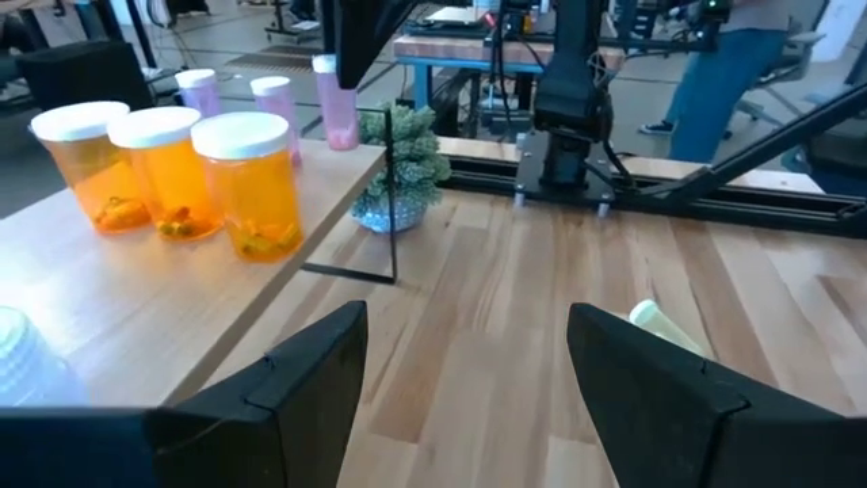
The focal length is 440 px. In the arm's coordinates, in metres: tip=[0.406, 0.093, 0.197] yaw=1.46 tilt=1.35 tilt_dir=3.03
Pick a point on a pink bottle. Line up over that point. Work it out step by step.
Pink bottle: at (335, 96)
Where the gripper would land: below the image
Offset right in the image ≈ -0.079 m
Offset up in the image ≈ 0.222 m
Image right, in the arm's axes = (cos(yaw), sin(yaw)) = (cos(1.46), sin(1.46)) = (0.111, 0.994)
Image up, in the arm's axes = (-sin(yaw), cos(yaw)) = (-0.994, 0.111)
Move = offset right × image right + offset up × image up = -0.079 × (0.111, 0.994) + 0.222 × (-0.994, 0.111) = (-0.229, -0.054) m
Goal = tip + move = (0.406, 0.093) + (-0.229, -0.054) = (0.177, 0.039) m
Length of the move = √((-0.229)² + (-0.054)²) = 0.235 m
Already lined up (within 0.02 m)? 0.235 ≥ 0.02, so no
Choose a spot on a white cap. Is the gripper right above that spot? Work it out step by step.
White cap: at (73, 122)
Where the gripper would land: below the image
Offset right in the image ≈ -0.207 m
Offset up in the image ≈ 0.153 m
Image right, in the arm's axes = (cos(yaw), sin(yaw)) = (cos(1.46), sin(1.46)) = (0.111, 0.994)
Image up, in the arm's axes = (-sin(yaw), cos(yaw)) = (-0.994, 0.111)
Move = offset right × image right + offset up × image up = -0.207 × (0.111, 0.994) + 0.153 × (-0.994, 0.111) = (-0.175, -0.189) m
Goal = tip + move = (0.406, 0.093) + (-0.175, -0.189) = (0.231, -0.096) m
Length of the move = √((-0.175)² + (-0.189)²) = 0.258 m
Lined up (within 0.02 m)? 0.258 ≥ 0.02, so no
